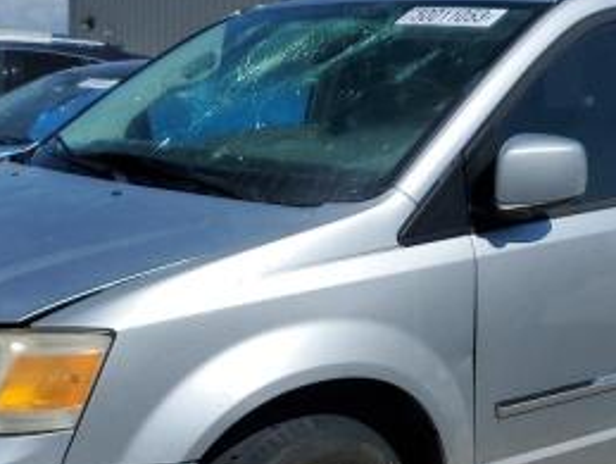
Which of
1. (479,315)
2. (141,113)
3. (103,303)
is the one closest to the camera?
(103,303)

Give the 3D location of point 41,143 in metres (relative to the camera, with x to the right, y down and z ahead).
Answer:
(-0.86, -0.28, 4.24)

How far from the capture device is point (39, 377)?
2.61m

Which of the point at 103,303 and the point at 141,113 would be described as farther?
the point at 141,113

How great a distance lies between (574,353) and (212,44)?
1.70 m

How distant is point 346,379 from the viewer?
2.97 meters

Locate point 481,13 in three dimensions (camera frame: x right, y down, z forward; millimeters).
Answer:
(496, -621, 3756)

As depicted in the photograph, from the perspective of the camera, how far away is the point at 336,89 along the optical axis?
12.2 feet

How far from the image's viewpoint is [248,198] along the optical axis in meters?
3.26

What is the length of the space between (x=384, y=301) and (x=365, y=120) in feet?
2.18

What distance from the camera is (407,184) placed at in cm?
319

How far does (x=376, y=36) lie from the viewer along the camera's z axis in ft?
12.7

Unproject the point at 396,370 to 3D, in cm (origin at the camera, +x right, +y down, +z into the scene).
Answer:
(21, 33, 304)

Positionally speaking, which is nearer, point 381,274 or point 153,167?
point 381,274

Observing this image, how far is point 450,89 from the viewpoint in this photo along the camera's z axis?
346 cm

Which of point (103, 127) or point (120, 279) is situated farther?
point (103, 127)

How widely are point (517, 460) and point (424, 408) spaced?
43 centimetres

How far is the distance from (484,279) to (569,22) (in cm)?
86

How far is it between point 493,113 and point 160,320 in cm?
115

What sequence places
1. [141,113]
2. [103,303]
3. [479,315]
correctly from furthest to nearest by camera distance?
[141,113] → [479,315] → [103,303]

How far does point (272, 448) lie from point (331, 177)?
2.57 feet

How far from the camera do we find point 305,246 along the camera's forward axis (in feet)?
9.72

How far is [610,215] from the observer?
11.8 ft
